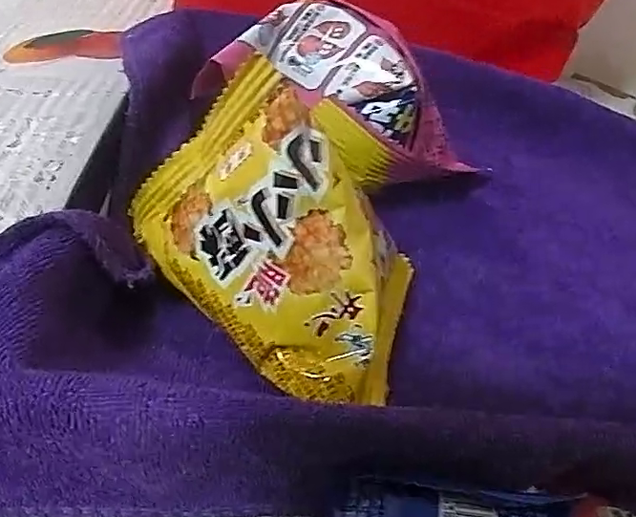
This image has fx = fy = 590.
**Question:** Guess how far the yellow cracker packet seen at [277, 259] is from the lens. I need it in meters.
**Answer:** 0.131 m.

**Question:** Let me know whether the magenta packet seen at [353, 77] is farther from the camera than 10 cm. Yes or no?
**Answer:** Yes.

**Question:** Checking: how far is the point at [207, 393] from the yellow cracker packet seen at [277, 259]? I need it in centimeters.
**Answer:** 3.6 cm.

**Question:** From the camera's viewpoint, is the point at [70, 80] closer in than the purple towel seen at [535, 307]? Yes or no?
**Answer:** No.

